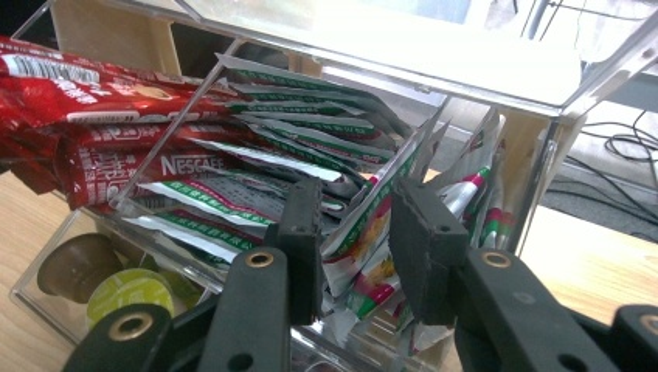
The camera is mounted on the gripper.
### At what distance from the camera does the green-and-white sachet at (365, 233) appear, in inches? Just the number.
4.4

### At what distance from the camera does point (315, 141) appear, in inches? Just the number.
5.9

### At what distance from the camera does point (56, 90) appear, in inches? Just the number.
4.2

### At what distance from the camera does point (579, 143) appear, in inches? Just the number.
67.1

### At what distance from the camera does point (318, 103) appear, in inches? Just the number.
5.6

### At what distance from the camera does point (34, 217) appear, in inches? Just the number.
14.9

